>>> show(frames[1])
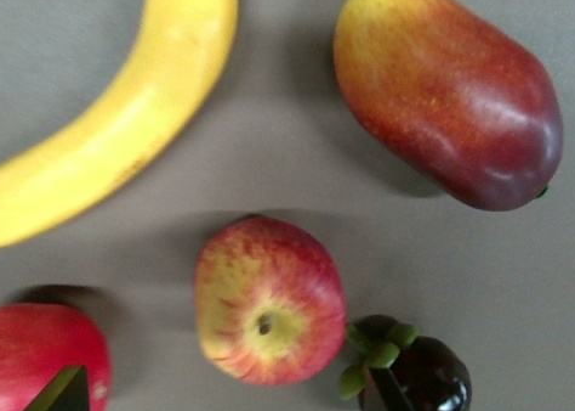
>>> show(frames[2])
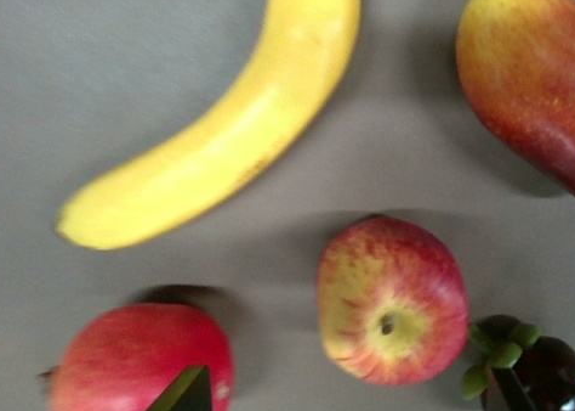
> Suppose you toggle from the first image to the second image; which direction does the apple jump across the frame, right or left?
right
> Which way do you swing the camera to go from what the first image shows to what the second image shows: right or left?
left
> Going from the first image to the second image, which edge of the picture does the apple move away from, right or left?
left
